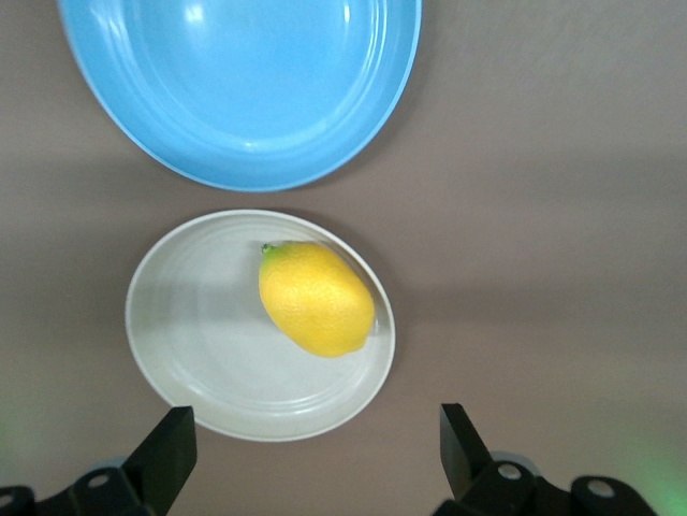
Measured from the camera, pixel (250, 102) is 10.3 inches away.
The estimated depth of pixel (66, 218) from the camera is 11.8 inches.
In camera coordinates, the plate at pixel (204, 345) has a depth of 13.1 inches.
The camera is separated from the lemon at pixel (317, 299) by 10.2 inches.
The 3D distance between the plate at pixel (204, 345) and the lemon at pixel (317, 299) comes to 5.1 inches.
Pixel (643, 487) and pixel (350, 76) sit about 17.2 inches from each other.
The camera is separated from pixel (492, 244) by 11.7 inches.
